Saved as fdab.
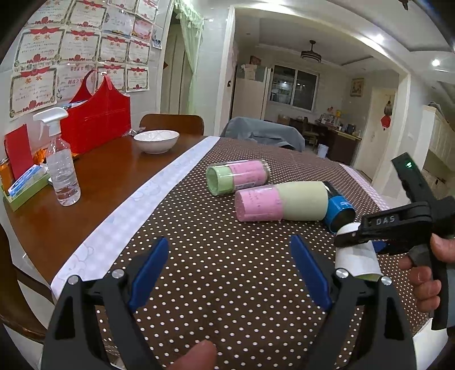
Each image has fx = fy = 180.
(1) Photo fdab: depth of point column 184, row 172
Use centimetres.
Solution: It's 44.2 cm away.
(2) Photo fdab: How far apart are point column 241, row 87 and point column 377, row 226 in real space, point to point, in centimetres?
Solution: Just about 391.9 cm.
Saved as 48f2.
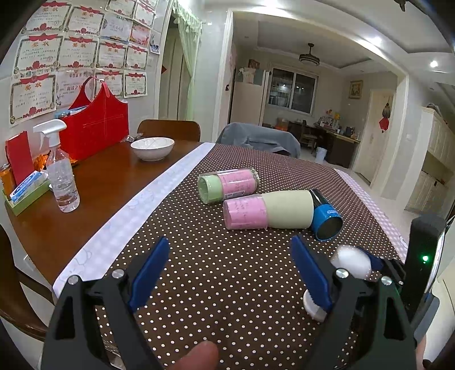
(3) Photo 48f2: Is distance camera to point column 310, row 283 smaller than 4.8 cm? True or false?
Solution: false
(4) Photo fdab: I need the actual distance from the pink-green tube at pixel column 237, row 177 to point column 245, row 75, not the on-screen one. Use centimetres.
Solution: Around 374.9 cm, point to point.
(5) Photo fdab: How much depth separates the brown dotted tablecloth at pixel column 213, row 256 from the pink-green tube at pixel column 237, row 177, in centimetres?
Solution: The pink-green tube at pixel column 237, row 177 sits 11.9 cm further back.
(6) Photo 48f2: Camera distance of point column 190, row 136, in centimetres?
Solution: Somewhere near 97.8 cm.
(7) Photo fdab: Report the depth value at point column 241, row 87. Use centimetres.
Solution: 333.3 cm, roughly.
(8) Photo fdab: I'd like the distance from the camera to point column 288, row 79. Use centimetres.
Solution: It's roughly 403.7 cm from the lens.
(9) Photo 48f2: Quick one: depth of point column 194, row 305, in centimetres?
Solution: Around 18.3 cm.
